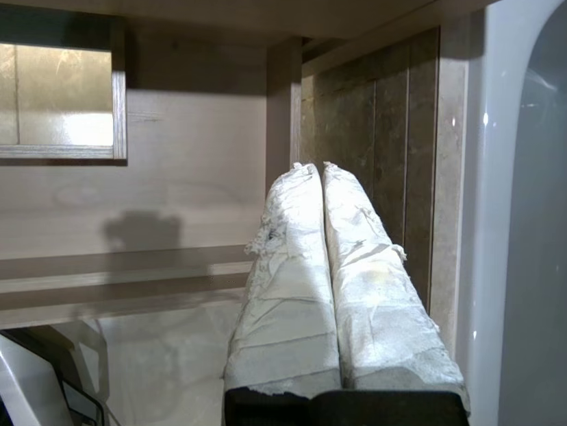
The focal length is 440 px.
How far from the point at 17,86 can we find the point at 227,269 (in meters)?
0.434

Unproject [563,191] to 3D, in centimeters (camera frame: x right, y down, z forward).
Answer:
(64.3, -5.0, 100.9)

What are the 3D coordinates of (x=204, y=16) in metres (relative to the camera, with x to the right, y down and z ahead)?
(-0.092, -0.229, 0.512)

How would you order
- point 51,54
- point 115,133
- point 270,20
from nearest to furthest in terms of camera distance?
point 270,20, point 115,133, point 51,54

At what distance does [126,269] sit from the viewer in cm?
65.6

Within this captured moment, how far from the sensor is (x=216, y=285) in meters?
0.642

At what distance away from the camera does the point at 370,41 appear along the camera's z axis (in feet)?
2.003

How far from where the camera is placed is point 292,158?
2.330ft

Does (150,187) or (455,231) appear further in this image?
(150,187)

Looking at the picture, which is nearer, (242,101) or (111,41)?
(111,41)

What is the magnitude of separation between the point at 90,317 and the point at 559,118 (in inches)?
41.90

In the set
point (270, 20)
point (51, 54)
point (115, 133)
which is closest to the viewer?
point (270, 20)

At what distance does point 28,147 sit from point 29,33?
0.230m

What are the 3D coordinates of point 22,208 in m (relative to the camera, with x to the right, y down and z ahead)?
(-0.404, -0.007, 0.683)

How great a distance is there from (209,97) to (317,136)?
0.753 feet

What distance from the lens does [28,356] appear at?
72.9 cm

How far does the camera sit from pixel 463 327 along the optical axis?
60.8 cm

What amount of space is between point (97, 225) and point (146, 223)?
0.257 ft

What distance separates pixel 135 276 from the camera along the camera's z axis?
0.656 metres

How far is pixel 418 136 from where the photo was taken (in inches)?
23.83

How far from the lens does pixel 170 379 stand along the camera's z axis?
42.09 inches

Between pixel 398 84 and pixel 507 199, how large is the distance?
8.62 inches
